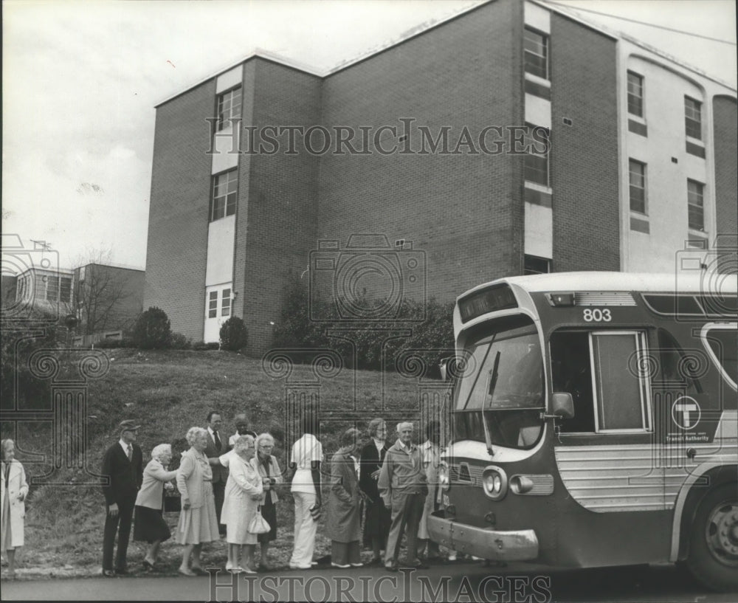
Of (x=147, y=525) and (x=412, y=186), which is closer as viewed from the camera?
(x=147, y=525)

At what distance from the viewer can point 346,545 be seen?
9.90m

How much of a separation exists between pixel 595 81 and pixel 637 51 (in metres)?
2.07

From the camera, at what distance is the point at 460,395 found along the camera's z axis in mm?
9031

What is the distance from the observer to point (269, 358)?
20.4 meters

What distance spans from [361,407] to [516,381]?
898cm

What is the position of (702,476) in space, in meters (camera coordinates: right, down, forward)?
(3.37, 1.77, 7.83)

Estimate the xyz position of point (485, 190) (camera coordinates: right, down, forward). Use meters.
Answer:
(3.04, -2.92, 20.30)

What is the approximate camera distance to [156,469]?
9.16 meters

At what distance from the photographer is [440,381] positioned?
17.6 m

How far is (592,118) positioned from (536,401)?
1617 centimetres

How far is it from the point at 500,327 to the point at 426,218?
43.0 ft

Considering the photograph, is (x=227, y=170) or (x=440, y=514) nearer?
(x=440, y=514)

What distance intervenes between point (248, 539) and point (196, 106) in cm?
1794

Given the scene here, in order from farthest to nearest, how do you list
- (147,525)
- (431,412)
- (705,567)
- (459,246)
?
(459,246)
(431,412)
(147,525)
(705,567)

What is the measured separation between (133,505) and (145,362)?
371 inches

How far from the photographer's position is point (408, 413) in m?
16.8

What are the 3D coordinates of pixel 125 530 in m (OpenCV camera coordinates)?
(-2.83, 2.66, 9.01)

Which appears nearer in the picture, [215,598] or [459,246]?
[215,598]

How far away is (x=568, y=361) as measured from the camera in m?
7.90

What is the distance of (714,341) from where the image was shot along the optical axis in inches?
324

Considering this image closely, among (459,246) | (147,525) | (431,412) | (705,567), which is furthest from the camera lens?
(459,246)

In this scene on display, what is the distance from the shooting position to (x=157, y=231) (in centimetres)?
2464
